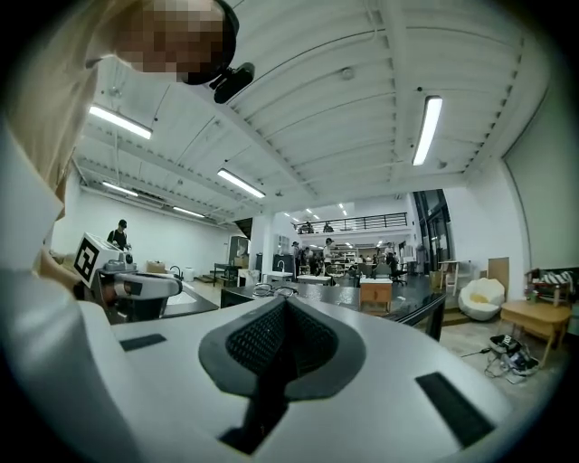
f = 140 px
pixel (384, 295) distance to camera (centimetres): 214.1
